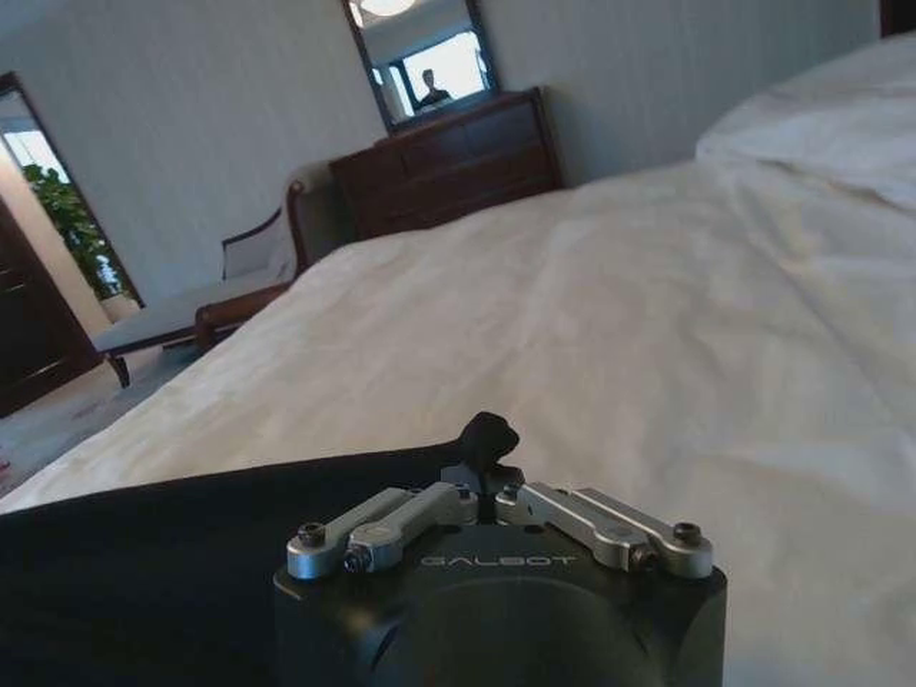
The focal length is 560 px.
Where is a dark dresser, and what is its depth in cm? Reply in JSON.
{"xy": [484, 156], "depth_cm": 278.2}
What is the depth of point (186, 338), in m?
3.263
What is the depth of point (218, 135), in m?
3.548
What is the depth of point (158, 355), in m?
4.161
